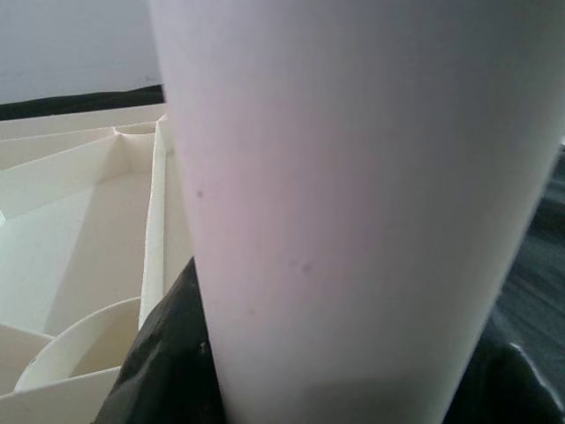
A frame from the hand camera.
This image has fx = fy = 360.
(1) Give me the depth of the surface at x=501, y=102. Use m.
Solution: About 0.042 meters.
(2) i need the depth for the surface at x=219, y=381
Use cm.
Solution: About 6.2 centimeters from the camera.
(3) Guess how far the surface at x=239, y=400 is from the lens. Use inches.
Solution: 2.4 inches.
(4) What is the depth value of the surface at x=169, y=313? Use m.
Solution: About 0.063 meters.
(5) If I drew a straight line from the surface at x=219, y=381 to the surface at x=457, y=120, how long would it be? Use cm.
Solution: That's roughly 5.5 centimeters.
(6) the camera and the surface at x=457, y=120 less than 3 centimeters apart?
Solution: No.
